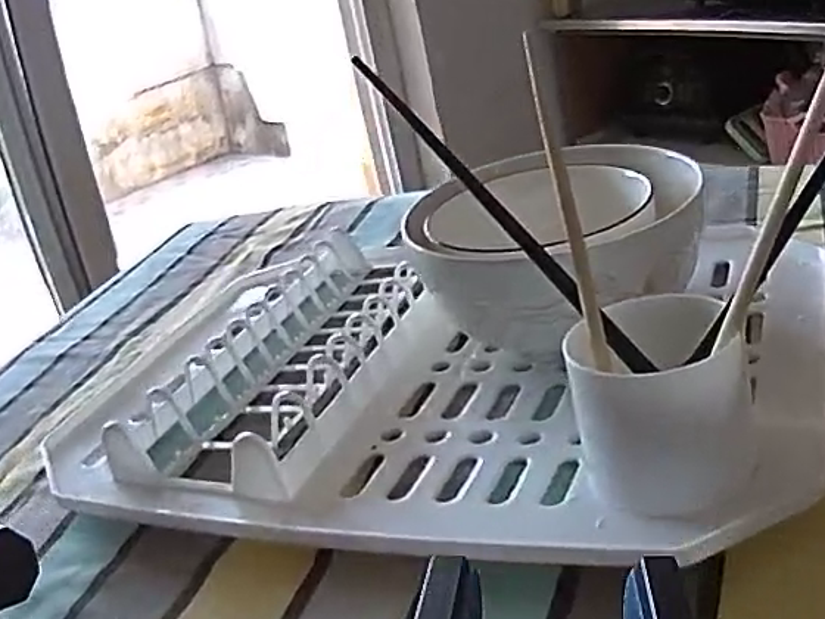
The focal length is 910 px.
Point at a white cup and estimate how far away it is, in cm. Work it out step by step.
Position in the image: (669, 442)
Endpoints: (576, 421), (748, 390)
Span in the image = sqrt((748 - 576)**2 + (421 - 390)**2) = 175 px
Actual span ~ 6.3 cm
Depth = focal length * actual span / span in the image = 910 * 6.3 / 175 = 32.8 cm
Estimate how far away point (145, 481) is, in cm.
40.9
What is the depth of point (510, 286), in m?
0.406
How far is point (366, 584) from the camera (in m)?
0.343
